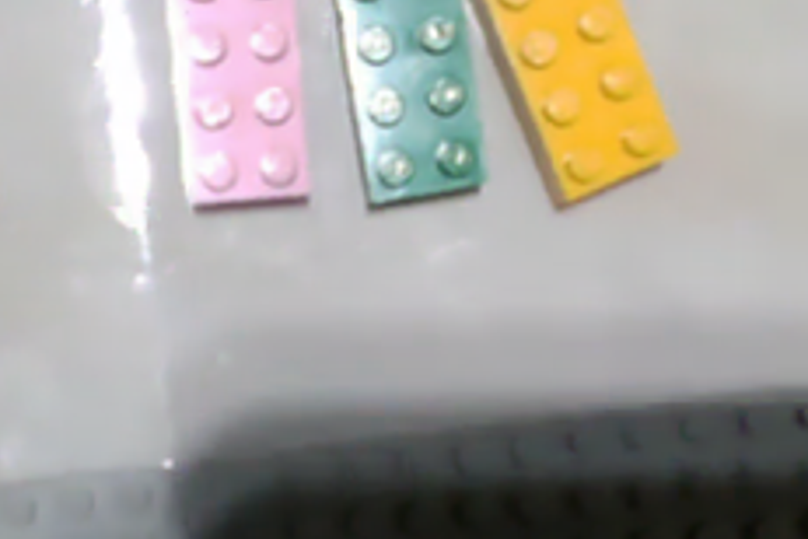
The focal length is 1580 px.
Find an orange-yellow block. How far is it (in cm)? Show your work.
Location: (564, 40)
Opposite edges: (512, 89), (636, 40)
Apparent size = √((636 - 512)² + (89 - 40)²) = 133 px
Physical size ≈ 1.7 cm
Distance from the camera = focal length · physical size / apparent size = 1580 · 1.7 / 133 = 20.2 cm
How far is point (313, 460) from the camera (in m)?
0.220
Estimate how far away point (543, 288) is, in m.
0.218
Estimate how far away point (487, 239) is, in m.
0.218
